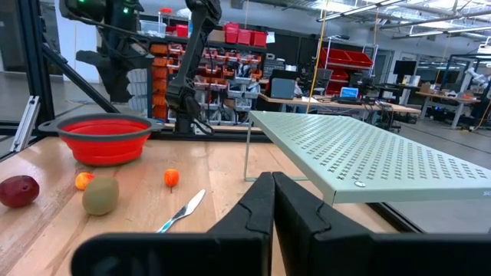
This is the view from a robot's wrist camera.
Looking at this frame, should the TCP go left to align with the teal-and-white handle at (169, 222)? (yes/no)
Yes.
Looking at this frame, should the TCP go left to align with the olive-brown oval fruit at (101, 194)? (yes/no)
Yes.
Which one, up or down in the camera frame, makes the tool point straight at the teal-and-white handle at (169, 222)?
down
Checking: how far is the olive-brown oval fruit at (101, 194) from my camera right now, in cm? Leave out the unit.
36.4
Tell me the distance between the camera and the teal-and-white handle at (169, 222). Answer in cm. Leave out the unit.
37.0
